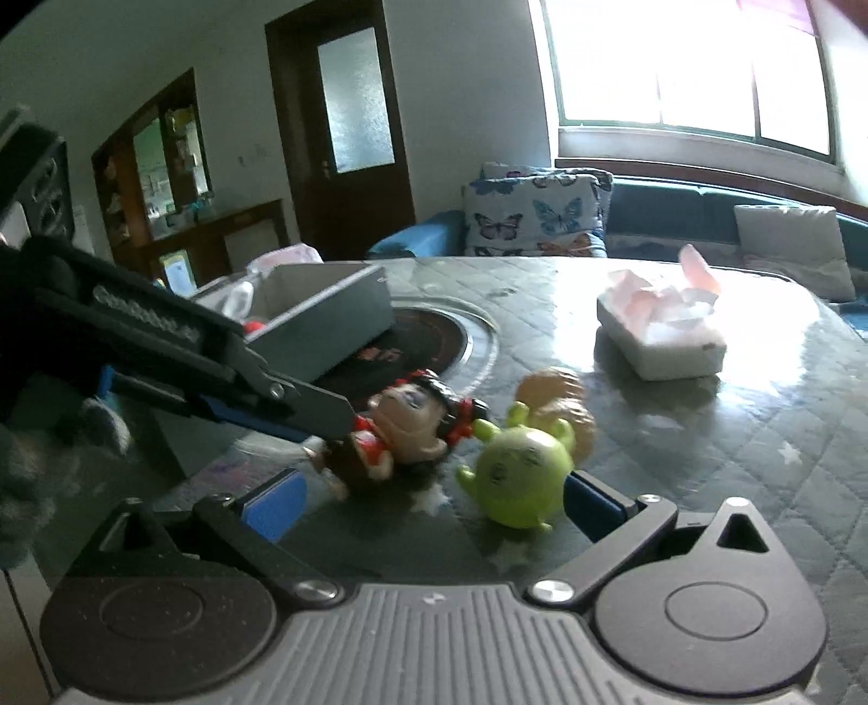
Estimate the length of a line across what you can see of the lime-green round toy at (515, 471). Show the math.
Actual size: about 4.7 cm
Endpoints: (497, 521), (531, 427)
Apparent size = sqrt((531 - 497)^2 + (521 - 427)^2) = 100 px
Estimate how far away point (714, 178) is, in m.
1.58
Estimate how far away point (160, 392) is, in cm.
15.5
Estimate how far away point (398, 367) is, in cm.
36.6
